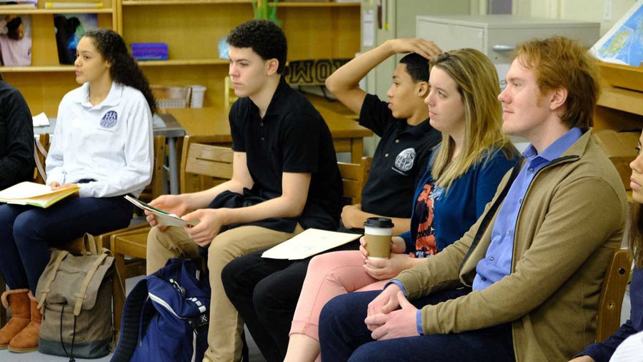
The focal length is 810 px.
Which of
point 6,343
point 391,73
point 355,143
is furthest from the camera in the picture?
point 391,73

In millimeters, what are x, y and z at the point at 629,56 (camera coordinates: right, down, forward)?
(1053, -428, 2768)

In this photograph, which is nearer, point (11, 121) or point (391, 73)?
point (11, 121)

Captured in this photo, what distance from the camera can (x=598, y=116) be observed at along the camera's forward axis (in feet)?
10.0

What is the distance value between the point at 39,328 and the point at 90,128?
787 millimetres

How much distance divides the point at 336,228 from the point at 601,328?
49.4 inches

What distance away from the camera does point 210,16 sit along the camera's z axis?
6.54 m

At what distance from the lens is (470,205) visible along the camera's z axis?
2.13 m

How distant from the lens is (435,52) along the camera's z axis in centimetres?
252

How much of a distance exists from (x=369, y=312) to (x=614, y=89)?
4.84ft

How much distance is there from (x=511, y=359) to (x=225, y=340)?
43.6 inches

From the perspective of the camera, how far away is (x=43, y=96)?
6.44 m

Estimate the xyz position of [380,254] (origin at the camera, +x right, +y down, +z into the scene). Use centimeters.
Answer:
(16, 19, 214)

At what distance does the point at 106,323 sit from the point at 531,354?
72.1 inches

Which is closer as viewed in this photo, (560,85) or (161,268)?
(560,85)

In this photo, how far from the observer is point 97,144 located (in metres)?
3.17

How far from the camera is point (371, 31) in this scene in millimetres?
5672

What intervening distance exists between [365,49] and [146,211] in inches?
138

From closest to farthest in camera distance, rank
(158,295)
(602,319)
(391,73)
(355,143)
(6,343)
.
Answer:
1. (602,319)
2. (158,295)
3. (6,343)
4. (355,143)
5. (391,73)

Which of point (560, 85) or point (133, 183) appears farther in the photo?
point (133, 183)

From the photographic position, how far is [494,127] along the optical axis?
7.13 ft

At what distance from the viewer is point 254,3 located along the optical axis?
20.6ft

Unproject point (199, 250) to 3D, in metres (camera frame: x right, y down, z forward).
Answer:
(-0.41, 0.24, 2.75)
